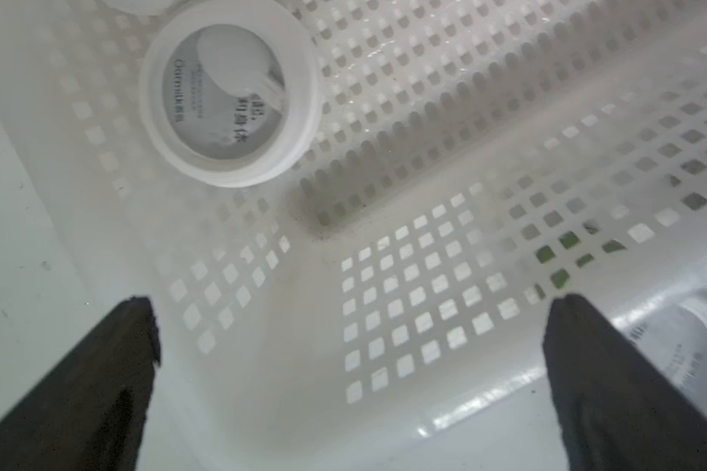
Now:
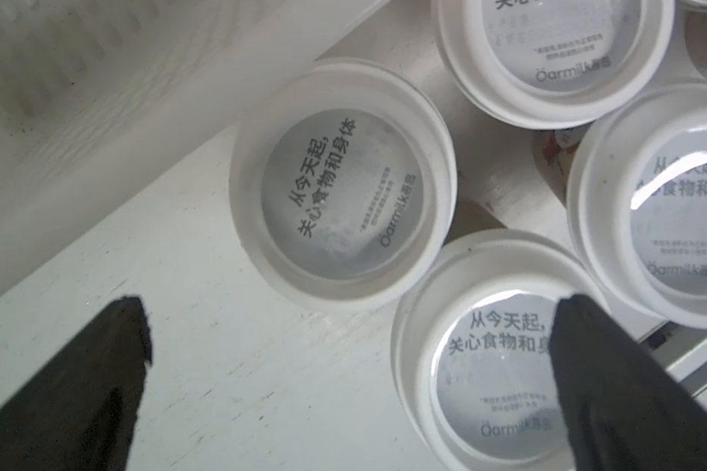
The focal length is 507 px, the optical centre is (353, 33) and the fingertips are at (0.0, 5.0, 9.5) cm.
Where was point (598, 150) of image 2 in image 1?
out of view
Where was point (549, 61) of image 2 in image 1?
out of view
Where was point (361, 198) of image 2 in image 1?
[659, 364]
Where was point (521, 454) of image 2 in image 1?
out of view
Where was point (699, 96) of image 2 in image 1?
out of view
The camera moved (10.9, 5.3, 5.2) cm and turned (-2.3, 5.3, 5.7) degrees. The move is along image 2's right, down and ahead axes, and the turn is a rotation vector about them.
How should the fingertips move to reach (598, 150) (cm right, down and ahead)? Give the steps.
In image 1: out of view, so can't triangulate
Estimated depth ~ 15.8 cm
Right of the camera ~ 7.6 cm
Down from the camera ~ 3.4 cm
From the fingertips = (right, down, depth) - fingertips = (7.6, 3.4, 15.8) - (0.0, 5.0, 9.5) = (7.6, -1.6, 6.3) cm
Between the fingers? no
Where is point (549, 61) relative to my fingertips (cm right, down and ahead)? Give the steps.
In image 1: out of view, so can't triangulate
Estimated depth ~ 15.7 cm
Right of the camera = (x - centre x) * depth / focal length = (549 - 353) * 15.7 / 507 = 6.1 cm
Down from the camera = (y - centre y) * depth / focal length = (61 - 33) * 15.7 / 507 = 0.9 cm
From the fingertips = (right, down, depth) - fingertips = (6.1, 0.9, 15.7) - (0.0, 5.0, 9.5) = (6.1, -4.1, 6.2) cm
Between the fingers? no
